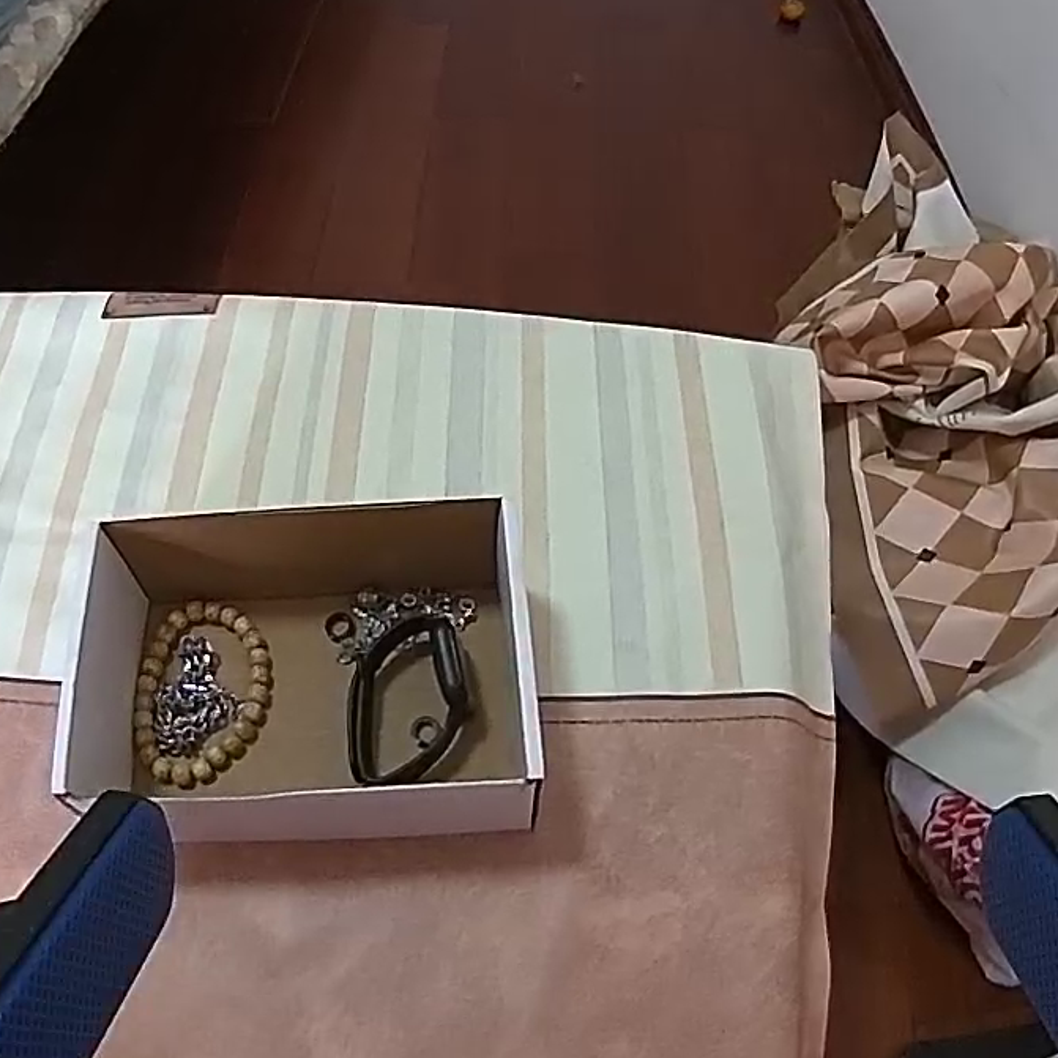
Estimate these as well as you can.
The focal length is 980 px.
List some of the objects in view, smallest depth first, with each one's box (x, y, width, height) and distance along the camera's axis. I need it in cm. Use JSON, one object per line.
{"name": "black bracelet", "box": [347, 612, 126, 175], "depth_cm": 39.6}
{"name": "wooden bead bracelet", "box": [134, 601, 140, 187], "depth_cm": 41.4}
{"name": "white cardboard box", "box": [52, 498, 492, 344], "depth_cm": 41.8}

